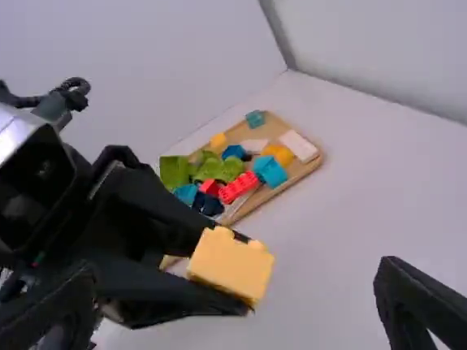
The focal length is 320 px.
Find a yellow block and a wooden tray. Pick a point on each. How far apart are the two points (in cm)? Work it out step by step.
Yellow block: at (231, 264), depth ≈ 12.9 cm
Wooden tray: at (278, 128), depth ≈ 63.5 cm
Difference across the image ≈ 13.4 cm
Depth difference = 63.5 − 12.9 = 50.6 cm
Straight-line distance = √(difference across the image² + depth difference²) = √(13.4² + 50.6²) = 52.3 cm
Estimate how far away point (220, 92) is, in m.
0.817
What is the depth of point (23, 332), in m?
0.064
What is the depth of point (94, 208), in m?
0.160
